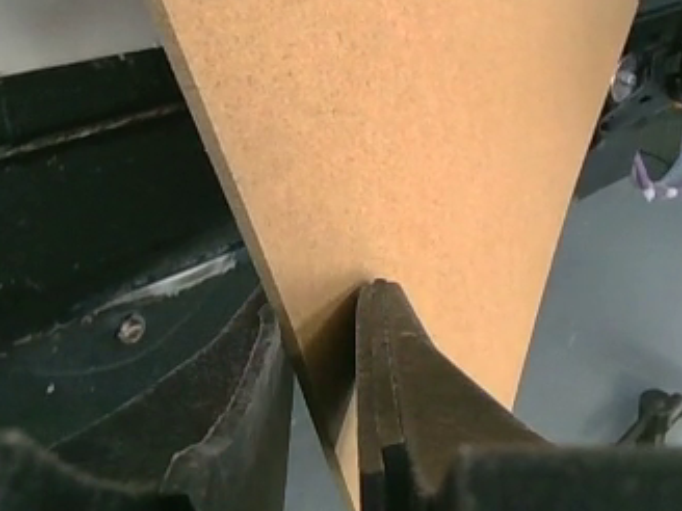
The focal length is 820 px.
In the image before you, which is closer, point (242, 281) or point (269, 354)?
point (269, 354)

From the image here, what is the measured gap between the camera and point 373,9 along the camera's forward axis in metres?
0.153

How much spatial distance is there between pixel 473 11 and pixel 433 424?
0.144 m

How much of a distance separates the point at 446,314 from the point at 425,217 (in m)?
0.027

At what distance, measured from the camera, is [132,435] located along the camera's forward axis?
79 mm

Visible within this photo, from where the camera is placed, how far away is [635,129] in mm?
529

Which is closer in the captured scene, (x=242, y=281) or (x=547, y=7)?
(x=547, y=7)

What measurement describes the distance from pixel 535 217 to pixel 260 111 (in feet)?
0.520

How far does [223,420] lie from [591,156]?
18.23 inches

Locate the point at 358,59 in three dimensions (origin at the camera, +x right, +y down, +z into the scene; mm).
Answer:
(3, -36, 148)

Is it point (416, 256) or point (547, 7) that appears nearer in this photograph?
point (416, 256)

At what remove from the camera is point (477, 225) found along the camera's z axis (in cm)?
20.9

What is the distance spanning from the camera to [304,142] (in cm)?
13.2

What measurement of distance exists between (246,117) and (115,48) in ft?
0.551

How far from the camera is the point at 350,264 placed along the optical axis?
14.7 centimetres

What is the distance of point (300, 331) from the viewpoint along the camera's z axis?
5.12 inches

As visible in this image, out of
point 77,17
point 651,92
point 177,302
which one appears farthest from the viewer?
point 651,92

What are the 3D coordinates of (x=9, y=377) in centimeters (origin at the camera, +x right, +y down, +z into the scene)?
(-11.5, 4.2, 28.9)

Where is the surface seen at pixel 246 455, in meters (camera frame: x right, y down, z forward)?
(-0.009, 0.019, 0.079)

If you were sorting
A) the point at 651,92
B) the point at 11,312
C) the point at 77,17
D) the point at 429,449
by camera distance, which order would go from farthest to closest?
the point at 651,92
the point at 11,312
the point at 77,17
the point at 429,449

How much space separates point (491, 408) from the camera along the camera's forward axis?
0.085m

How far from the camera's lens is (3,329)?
0.919 ft

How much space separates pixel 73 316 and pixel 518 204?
163 millimetres
